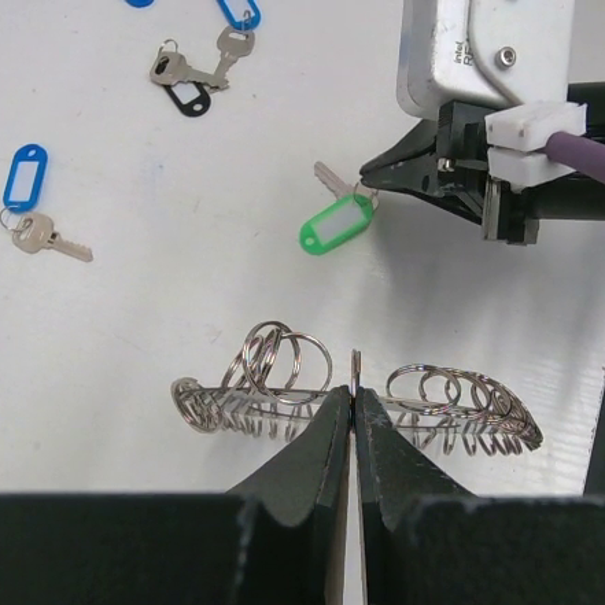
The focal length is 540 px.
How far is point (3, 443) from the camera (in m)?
0.307
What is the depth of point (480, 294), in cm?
32.2
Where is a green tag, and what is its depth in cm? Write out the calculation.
Position in the image: (345, 218)
Edges: (302, 247), (371, 202)
Size in the image = √((371 - 302)² + (247 - 202)²) = 82 px
Actual size ≈ 5.1 cm
Distance from the camera = focal length × actual size / size in the image = 540 × 5.1 / 82 = 33.6 cm
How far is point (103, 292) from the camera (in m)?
0.325
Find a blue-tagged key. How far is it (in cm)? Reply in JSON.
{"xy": [21, 195], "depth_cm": 33.7}
